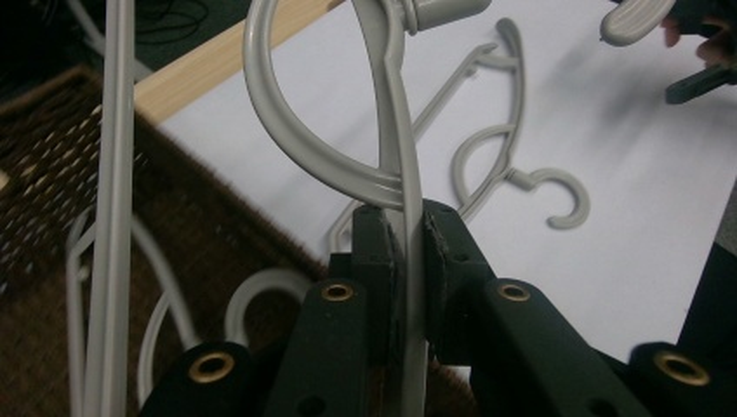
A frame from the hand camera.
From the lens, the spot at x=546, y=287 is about 327 mm away.
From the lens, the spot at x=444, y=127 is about 415 mm away.
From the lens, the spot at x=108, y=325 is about 87 mm away.
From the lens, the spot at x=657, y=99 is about 446 mm away.
